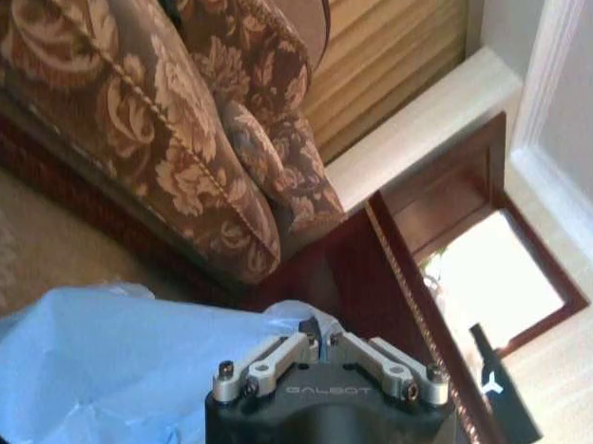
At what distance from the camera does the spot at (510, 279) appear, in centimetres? I'd estimate 271.3 cm.
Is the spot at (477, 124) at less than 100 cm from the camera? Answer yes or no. No.
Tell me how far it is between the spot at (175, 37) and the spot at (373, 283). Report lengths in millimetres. I get 935 mm.
